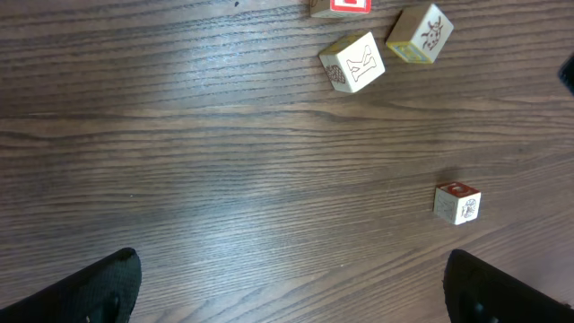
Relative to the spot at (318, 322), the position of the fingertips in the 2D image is higher.
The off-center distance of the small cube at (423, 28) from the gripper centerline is 9.7 cm to the right.
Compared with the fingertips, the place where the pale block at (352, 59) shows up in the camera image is higher.
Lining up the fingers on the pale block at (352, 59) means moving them 4.3 cm to the right and 4.8 cm up.
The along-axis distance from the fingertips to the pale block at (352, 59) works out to 13.4 cm.
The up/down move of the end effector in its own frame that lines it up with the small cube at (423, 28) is 6.7 cm up.
